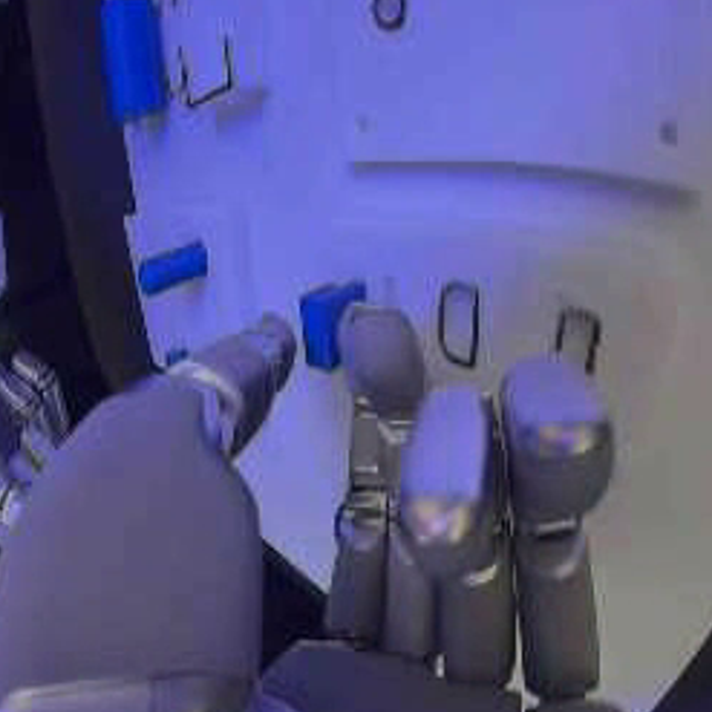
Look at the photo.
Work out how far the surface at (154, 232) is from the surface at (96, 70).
~5.6 inches

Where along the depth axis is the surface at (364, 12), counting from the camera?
~4.5 inches

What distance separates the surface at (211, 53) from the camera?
~5.6 inches

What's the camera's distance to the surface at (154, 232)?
~9.3 inches

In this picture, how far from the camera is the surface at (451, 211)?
~4.8 inches

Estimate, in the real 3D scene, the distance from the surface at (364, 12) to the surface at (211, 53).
~2.7 inches

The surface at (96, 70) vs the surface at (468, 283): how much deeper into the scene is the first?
~4.8 inches

